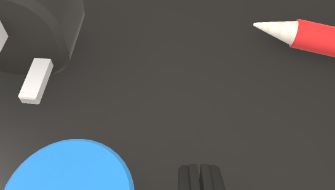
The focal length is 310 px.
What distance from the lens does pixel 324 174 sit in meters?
0.114

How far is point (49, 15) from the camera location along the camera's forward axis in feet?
0.335

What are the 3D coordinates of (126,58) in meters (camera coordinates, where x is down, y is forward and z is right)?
(-0.016, 0.139, -0.018)

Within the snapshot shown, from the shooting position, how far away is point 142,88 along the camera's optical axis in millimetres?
131

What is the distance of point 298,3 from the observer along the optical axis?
0.539 feet

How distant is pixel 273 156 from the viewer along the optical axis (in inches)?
4.59

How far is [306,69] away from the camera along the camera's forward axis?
0.140m

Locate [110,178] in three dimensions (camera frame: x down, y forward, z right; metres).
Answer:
(0.023, 0.089, -0.016)

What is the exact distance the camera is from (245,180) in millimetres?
111

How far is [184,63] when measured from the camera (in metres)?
0.139
